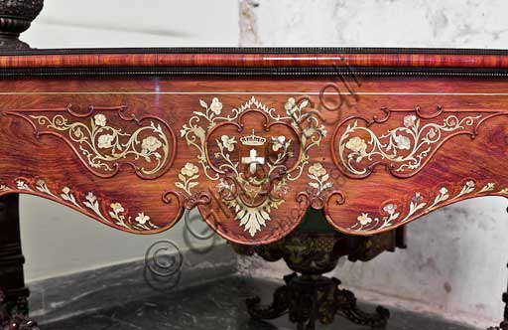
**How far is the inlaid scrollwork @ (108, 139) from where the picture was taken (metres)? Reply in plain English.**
Measured from the camera, the inlaid scrollwork @ (108, 139) is 2.186 metres away.

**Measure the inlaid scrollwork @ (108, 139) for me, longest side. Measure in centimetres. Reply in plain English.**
End to end, the inlaid scrollwork @ (108, 139) spans about 43.1 centimetres.

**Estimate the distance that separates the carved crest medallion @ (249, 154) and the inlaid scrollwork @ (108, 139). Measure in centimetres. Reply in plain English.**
The estimated distance from the inlaid scrollwork @ (108, 139) to the carved crest medallion @ (249, 154) is 35.7 centimetres.

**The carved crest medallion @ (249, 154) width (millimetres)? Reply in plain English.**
Width-wise, the carved crest medallion @ (249, 154) comes in at 389 millimetres.

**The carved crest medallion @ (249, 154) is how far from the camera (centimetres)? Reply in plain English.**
From where the picture was taken, the carved crest medallion @ (249, 154) is about 215.0 centimetres away.

